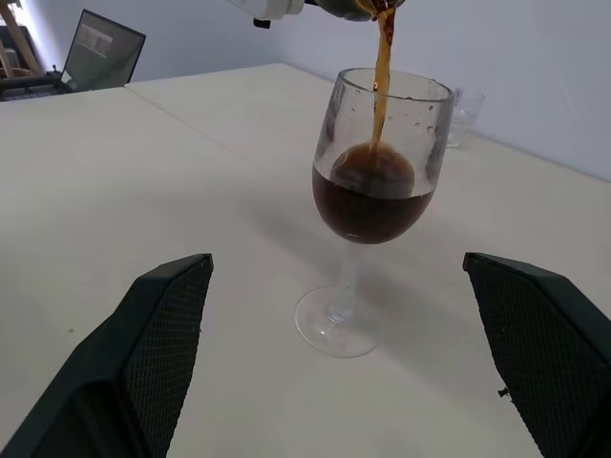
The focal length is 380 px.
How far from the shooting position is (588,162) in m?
0.571

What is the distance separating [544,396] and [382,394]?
0.648 ft

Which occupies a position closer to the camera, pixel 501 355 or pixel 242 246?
pixel 501 355

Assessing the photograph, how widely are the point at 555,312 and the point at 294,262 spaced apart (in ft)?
0.928

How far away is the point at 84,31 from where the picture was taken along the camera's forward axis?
1.016 meters

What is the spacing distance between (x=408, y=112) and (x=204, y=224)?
256 mm

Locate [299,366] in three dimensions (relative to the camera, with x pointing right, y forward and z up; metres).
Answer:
(0.000, 0.262, -0.096)

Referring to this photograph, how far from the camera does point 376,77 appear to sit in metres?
0.205

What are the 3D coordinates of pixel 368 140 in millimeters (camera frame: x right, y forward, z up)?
(34, 186, 44)

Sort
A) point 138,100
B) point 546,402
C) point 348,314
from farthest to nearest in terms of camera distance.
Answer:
point 138,100 > point 348,314 > point 546,402

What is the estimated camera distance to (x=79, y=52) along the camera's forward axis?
101.9 cm

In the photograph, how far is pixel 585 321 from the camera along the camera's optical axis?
0.213 ft

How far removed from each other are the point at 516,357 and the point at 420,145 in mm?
129

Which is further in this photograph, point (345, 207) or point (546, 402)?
point (345, 207)

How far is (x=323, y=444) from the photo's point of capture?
220mm

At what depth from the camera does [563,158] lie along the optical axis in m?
0.591

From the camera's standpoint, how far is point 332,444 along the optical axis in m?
0.221
